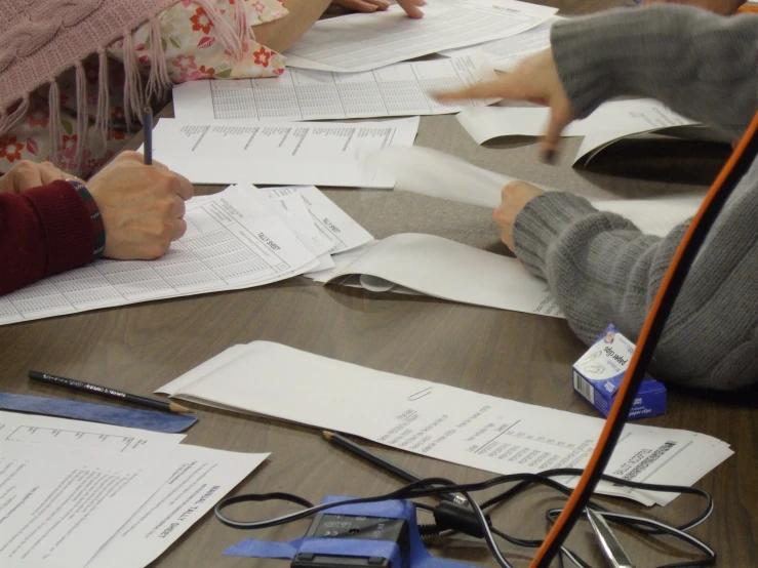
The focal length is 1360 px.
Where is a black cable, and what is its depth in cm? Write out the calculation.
Location: (493, 501)
Opposite edges: (218, 505), (707, 514)
Apparent span = √((707 - 218)² + (514 - 505)²) = 489 px
True span ≈ 37.4 cm
Distance = focal length · true span / apparent span = 1360 · 37.4 / 489 = 104.0 cm
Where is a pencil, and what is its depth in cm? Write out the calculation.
Location: (105, 392)
Opposite edges: (29, 373), (189, 410)
Apparent span = √((189 - 29)² + (410 - 373)²) = 164 px
True span ≈ 14.6 cm
Distance = focal length · true span / apparent span = 1360 · 14.6 / 164 = 121.1 cm
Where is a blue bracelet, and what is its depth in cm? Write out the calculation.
Location: (92, 216)
Opposite edges: (77, 179), (102, 255)
Apparent span = √((102 - 77)² + (255 - 179)²) = 80 px
True span ≈ 8.5 cm
Distance = focal length · true span / apparent span = 1360 · 8.5 / 80 = 144.5 cm
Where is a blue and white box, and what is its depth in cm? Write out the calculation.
Location: (611, 374)
Opposite edges: (586, 353), (657, 414)
Apparent span = √((657 - 586)² + (414 - 353)²) = 94 px
True span ≈ 8.1 cm
Distance = focal length · true span / apparent span = 1360 · 8.1 / 94 = 117.2 cm
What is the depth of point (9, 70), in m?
1.68
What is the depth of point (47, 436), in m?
1.15
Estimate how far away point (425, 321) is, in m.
1.31
